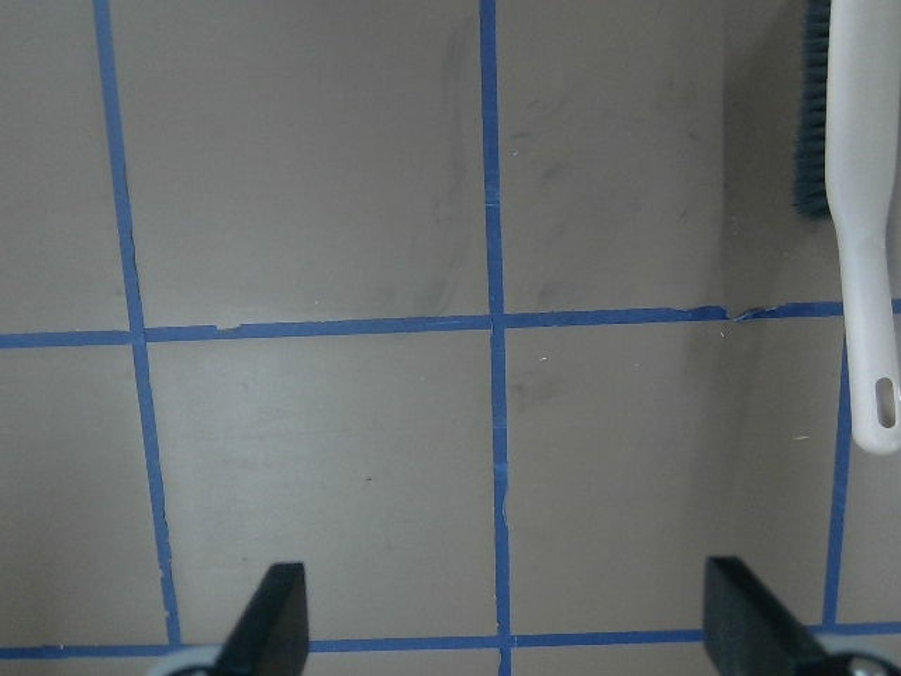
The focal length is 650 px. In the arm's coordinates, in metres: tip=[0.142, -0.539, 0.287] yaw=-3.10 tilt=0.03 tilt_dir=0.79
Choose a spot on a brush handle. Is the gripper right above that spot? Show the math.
Brush handle: at (865, 27)
Spot straight below the gripper: (481, 375)
Error right in the picture ≈ 0.212 m
Error up in the picture ≈ 0.200 m
Picture right, in the arm's axes = (cos(yaw), sin(yaw)) = (cos(-3.10), sin(-3.10)) = (-0.999, -0.042)
Picture up, in the arm's axes = (-sin(yaw), cos(yaw)) = (0.042, -0.999)
Move = error right × picture right + error up × picture up = 0.212 × (-0.999, -0.042) + 0.200 × (0.042, -0.999) = (-0.203, -0.209) m
Goal = tip + move = (0.142, -0.539) + (-0.203, -0.209) = (-0.061, -0.748) m
Length of the move = √((-0.203)² + (-0.209)²) = 0.291 m
Lined up (within 0.02 m)? 0.291 ≥ 0.02, so no
